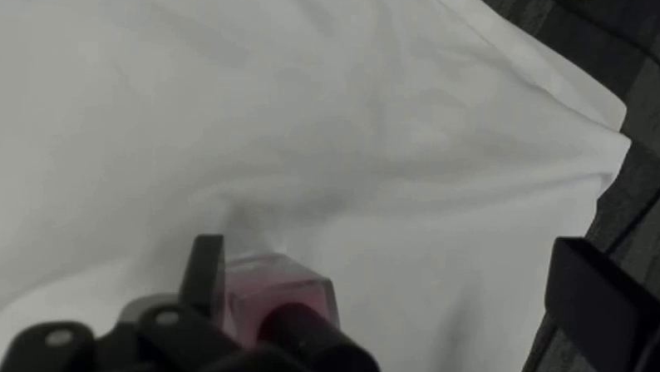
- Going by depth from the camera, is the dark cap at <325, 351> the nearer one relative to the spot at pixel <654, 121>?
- Yes
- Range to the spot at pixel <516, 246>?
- Approximately 22.7 centimeters
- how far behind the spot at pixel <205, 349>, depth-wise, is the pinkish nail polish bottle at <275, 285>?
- Approximately 5.4 centimeters
